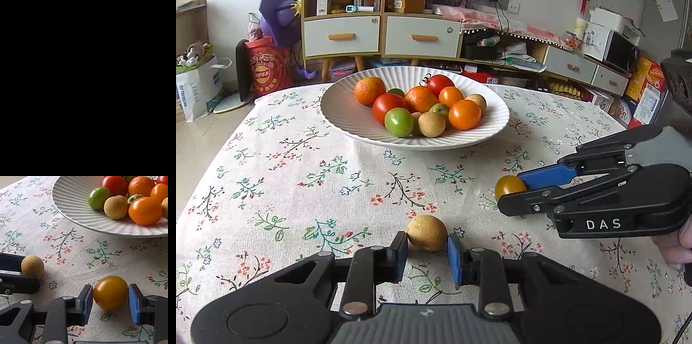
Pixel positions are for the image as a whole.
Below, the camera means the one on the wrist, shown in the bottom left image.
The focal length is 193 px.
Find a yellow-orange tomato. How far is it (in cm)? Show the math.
Location: (110, 292)
Opposite edges: (98, 305), (123, 279)
Size in pixels = sqrt((123 - 98)^2 + (305 - 279)^2) = 36 px
Actual size: about 2.8 cm
Distance from the camera = focal length * actual size / size in pixels = 193 * 2.8 / 36 = 15.0 cm
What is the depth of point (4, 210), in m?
0.278
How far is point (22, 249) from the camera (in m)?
0.216
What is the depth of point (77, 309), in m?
0.099
